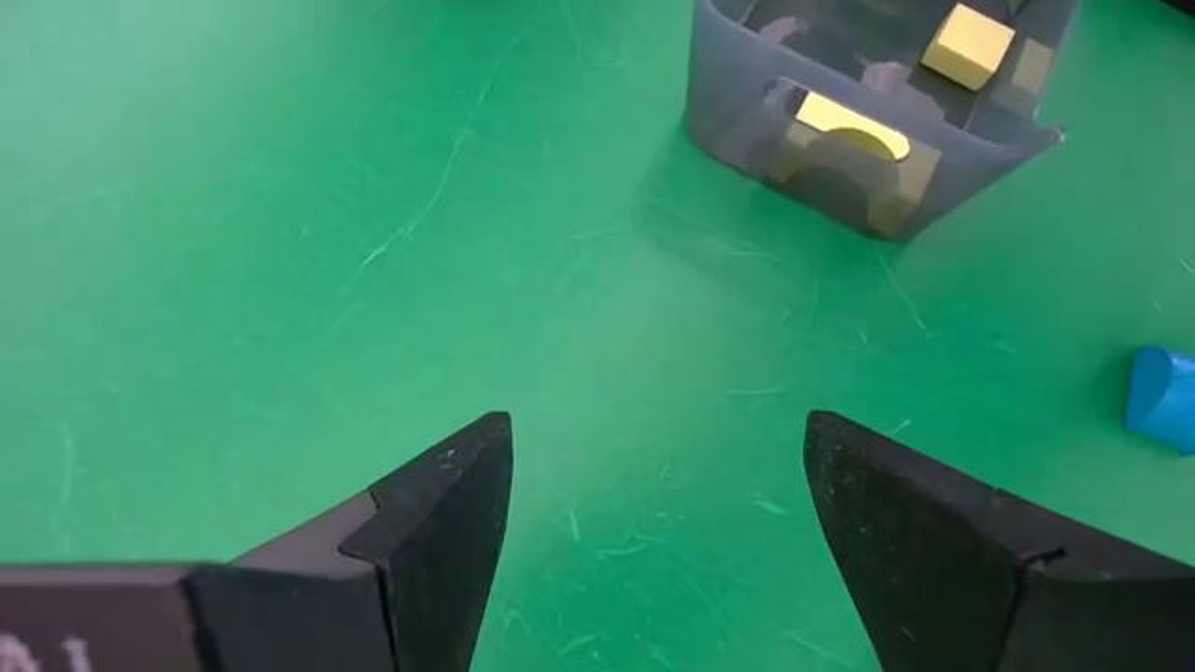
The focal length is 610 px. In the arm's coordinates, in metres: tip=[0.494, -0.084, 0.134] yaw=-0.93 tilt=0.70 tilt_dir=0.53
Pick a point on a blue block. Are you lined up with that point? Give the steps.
Blue block: at (1162, 396)
Spot straight below the gripper: (598, 506)
Offset right in the picture ≈ 0.227 m
Offset up in the picture ≈ 0.042 m
Picture right, in the arm's axes = (cos(yaw), sin(yaw)) = (cos(-0.93), sin(-0.93)) = (0.598, -0.802)
Picture up, in the arm's axes = (-sin(yaw), cos(yaw)) = (0.802, 0.598)
Move = offset right × picture right + offset up × picture up = 0.227 × (0.598, -0.802) + 0.042 × (0.802, 0.598) = (0.169, -0.157) m
New position = tip + move = (0.494, -0.084) + (0.169, -0.157) = (0.663, -0.241) m
Length of the move = √(0.169² + (-0.157)²) = 0.231 m
Lined up (within 0.02 m)? 0.231 ≥ 0.02, so no
